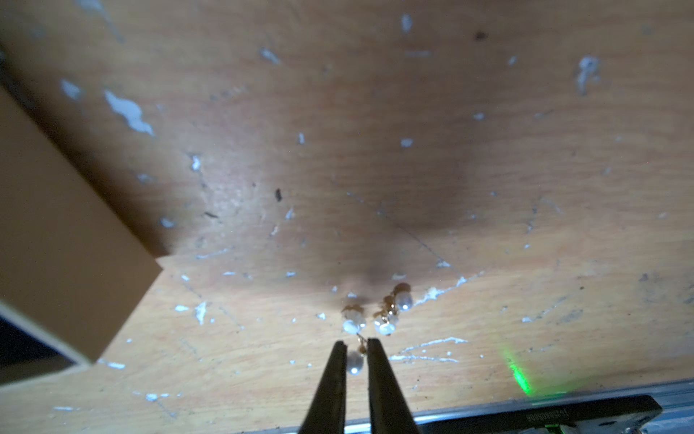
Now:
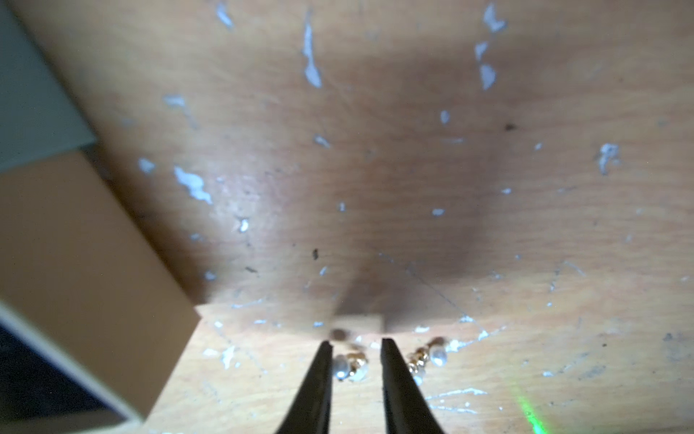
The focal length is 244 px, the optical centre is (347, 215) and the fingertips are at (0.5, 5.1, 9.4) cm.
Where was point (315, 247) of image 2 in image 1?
[277, 187]
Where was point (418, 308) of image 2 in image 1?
[393, 254]
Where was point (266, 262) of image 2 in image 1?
[226, 206]
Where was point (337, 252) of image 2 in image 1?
[302, 192]
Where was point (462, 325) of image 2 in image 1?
[439, 271]
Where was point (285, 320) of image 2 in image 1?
[255, 271]
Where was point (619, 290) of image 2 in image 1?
[597, 229]
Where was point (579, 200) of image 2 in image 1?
[557, 126]
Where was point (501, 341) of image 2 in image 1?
[479, 287]
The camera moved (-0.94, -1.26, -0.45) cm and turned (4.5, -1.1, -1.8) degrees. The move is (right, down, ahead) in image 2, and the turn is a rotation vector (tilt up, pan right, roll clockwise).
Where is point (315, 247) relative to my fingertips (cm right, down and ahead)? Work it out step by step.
Same point in image 1: (277, 187)
Lens distortion: small
Corrected for the turn = (277, 187) rotated by (-4.5, 1.1, 1.8) degrees = (283, 204)
Shift in y = 204 − 247 = -43 px
Pixels from centre = 204 − 215 = -11 px
Depth = (focal length × move down − pixels from centre × move ahead) / shift = (244 × (-1.26) − (-11) × (-0.45)) / (-43) = (-307.44 − 4.95) / (-43) = -312.39 / (-43) = 7.3 cm
Right of the camera = (x − centre x) × depth / focal length = (315 − 347) × 7.3 / 244 = -1.0 cm
Down from the camera = (y − centre y) × depth / focal length = (247 − 215) × 7.3 / 244 = 1.0 cm
From the fingertips = (right, down, depth) − fingertips = (-1.0, 1.0, 7.3) − (0.5, 5.1, 9.4) = (-1.5, -4.1, -2.1) cm
Would closing now pinch that exact spot? no
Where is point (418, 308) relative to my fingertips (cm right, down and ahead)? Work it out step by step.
Same point in image 1: (393, 254)
Lens distortion: small, but non-square pixels can throw off triangulation
Estimated depth ≈ 9.7 cm
Right of the camera ≈ 2.8 cm
Down from the camera ≈ 3.4 cm
From the fingertips = (right, down, depth) − fingertips = (2.8, 3.4, 9.7) − (0.5, 5.1, 9.4) = (2.3, -1.7, 0.3) cm
Would closing now pinch that exact spot? maybe
